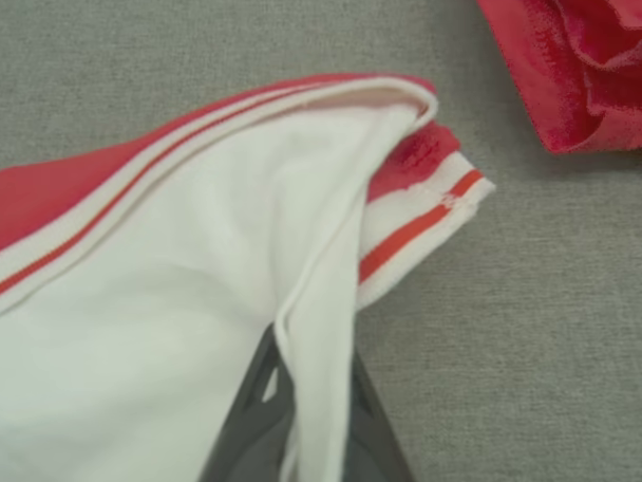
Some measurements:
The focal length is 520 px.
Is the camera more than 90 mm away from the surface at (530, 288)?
Yes
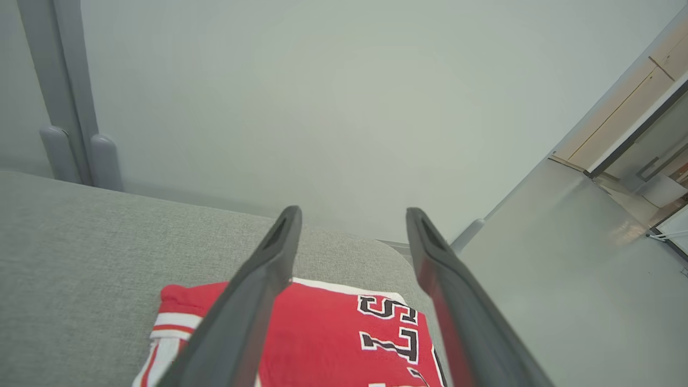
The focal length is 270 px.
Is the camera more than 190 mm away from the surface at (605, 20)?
Yes
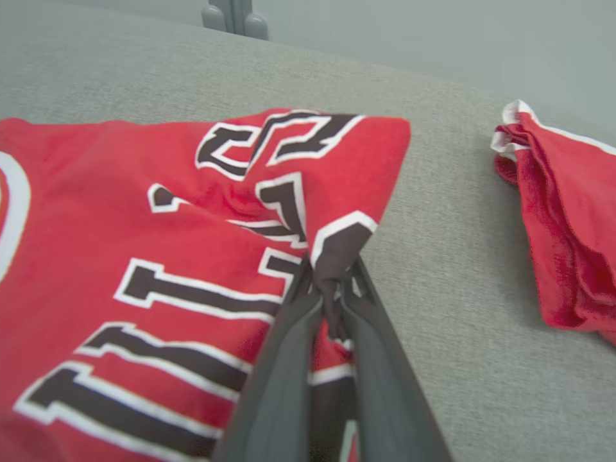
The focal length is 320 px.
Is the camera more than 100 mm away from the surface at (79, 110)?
Yes
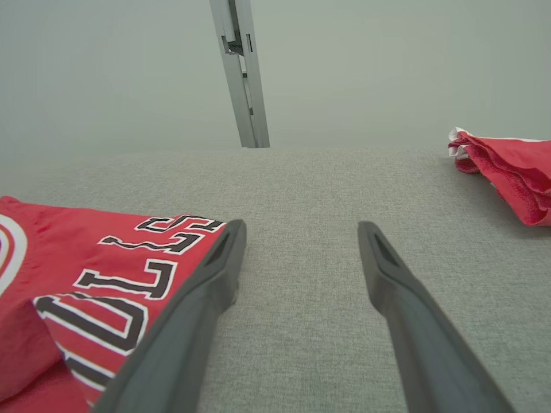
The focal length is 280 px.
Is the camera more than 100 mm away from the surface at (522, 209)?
Yes
